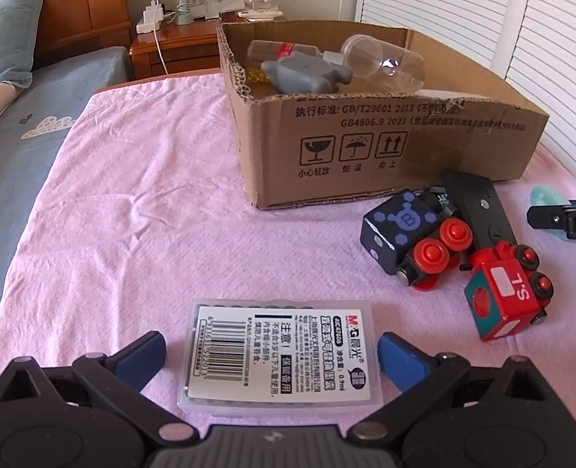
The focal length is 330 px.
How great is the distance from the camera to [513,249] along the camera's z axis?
0.164 meters

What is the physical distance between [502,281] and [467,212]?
0.059m

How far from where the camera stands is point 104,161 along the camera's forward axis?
24.0 cm

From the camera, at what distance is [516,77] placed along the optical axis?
487mm

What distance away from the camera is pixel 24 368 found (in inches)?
2.66

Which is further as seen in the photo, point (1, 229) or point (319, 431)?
point (1, 229)

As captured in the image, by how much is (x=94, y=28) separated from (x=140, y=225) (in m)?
0.955

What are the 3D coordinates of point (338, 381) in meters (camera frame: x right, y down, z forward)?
(0.023, 0.065, 0.136)

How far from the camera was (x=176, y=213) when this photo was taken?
7.96 inches

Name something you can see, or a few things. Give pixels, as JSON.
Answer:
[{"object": "clear case", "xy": [279, 356]}]

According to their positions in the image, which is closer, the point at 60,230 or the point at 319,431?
the point at 319,431

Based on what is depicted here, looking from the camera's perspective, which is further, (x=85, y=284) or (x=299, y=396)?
(x=85, y=284)

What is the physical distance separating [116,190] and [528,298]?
10.63 inches

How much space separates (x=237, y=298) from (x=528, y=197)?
266mm

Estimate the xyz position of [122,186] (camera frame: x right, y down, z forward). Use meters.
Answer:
(-0.120, -0.036, 0.219)

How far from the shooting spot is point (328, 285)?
171 millimetres

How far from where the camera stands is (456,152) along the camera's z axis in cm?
20.4

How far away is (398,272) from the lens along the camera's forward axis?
0.166 metres
